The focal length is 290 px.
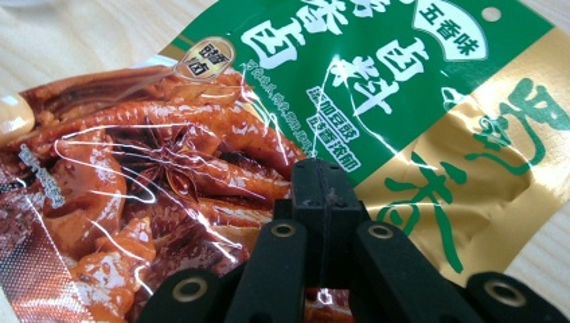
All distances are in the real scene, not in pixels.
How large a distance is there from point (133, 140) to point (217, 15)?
75 millimetres

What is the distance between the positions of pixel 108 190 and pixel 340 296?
0.089 meters

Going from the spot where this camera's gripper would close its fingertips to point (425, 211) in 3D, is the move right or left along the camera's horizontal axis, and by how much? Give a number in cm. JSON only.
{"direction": "right", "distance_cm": 5.0}

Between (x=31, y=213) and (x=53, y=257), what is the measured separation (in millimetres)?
19

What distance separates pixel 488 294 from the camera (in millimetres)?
57

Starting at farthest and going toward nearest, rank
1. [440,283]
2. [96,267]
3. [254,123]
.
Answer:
[254,123] → [96,267] → [440,283]

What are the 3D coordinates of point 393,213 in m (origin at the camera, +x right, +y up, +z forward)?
(0.045, -0.021, 0.120)

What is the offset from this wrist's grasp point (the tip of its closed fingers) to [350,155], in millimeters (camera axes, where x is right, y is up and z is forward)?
(19, 11, 13)

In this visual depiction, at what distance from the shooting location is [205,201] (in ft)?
0.368

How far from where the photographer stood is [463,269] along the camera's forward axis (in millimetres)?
116

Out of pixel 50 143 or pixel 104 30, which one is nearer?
pixel 50 143

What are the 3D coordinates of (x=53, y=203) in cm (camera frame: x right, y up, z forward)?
(-8.3, -1.5, 10.4)

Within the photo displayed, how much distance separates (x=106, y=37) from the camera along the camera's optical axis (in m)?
0.134

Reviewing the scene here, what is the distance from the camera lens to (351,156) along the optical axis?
125 mm

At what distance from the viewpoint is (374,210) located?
0.120 metres

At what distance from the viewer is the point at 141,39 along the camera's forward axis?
0.444ft

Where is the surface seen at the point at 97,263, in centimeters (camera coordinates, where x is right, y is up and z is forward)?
(-6.4, -3.5, 10.0)

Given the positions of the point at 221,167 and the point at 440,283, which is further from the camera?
the point at 221,167

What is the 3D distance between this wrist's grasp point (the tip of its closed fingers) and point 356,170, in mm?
25

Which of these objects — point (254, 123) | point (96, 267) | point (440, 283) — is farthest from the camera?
point (254, 123)

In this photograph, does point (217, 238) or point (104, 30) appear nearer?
point (217, 238)

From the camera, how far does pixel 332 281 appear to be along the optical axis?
7.9 cm

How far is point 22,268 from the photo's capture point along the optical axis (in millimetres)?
98

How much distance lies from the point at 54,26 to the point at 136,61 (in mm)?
43

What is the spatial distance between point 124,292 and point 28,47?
4.54 inches

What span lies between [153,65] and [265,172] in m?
0.072

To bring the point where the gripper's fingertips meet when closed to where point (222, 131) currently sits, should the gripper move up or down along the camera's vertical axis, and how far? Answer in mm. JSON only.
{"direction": "up", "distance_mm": 21}
